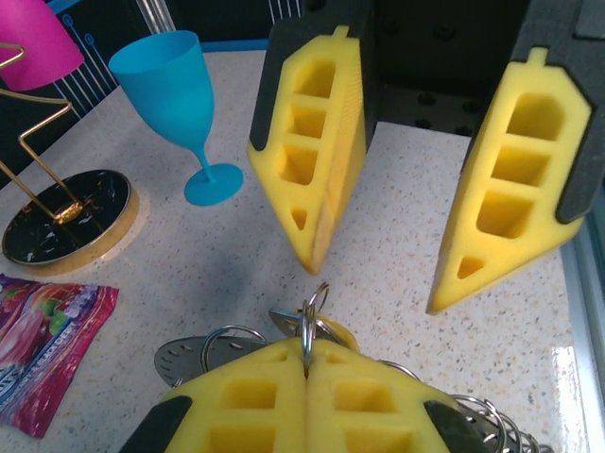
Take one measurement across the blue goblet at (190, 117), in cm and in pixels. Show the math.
Real size ≈ 18.2 cm
Opposite edges: (144, 38), (235, 192)
Apparent size = √((235 - 144)² + (192 - 38)²) = 179 px
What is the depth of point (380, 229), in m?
0.36
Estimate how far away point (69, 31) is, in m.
0.61
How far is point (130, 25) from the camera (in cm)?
72.2
